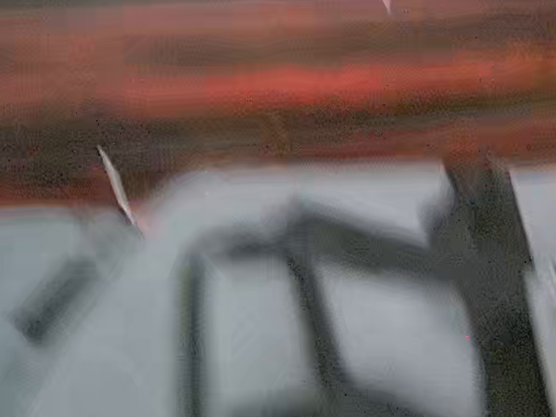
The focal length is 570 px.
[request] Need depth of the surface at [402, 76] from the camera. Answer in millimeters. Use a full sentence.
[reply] From where the picture was taken, the surface at [402, 76] is about 474 mm away.
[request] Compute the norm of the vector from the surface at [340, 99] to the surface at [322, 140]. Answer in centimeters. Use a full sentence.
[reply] The vector from the surface at [340, 99] to the surface at [322, 140] has a length of 4.1 cm.
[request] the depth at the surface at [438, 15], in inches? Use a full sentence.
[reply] The surface at [438, 15] lies at roughly 17.4 in from the camera.
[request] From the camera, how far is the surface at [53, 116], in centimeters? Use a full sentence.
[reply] The range from the camera to the surface at [53, 116] is 52.5 cm.
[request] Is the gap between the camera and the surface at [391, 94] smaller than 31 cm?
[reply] nope
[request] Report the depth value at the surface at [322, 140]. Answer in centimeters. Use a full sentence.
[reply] The surface at [322, 140] lies at roughly 51.4 cm from the camera.
